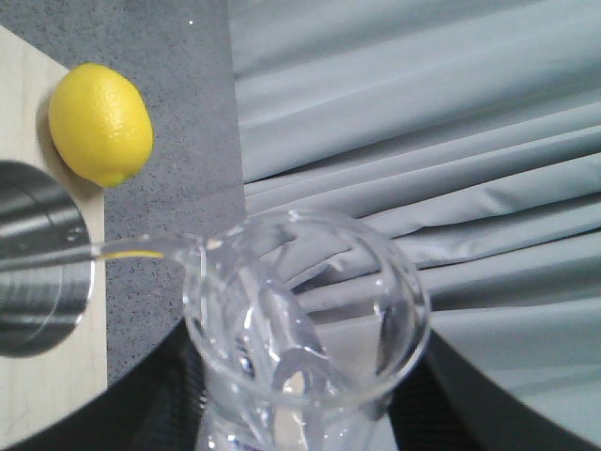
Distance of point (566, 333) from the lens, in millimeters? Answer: 533 mm
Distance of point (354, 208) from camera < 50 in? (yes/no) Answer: yes
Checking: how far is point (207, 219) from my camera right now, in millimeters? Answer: 573 mm
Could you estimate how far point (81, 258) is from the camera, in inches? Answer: 5.3 in
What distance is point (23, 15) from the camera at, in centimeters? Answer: 35.3 cm
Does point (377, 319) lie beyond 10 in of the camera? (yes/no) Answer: no
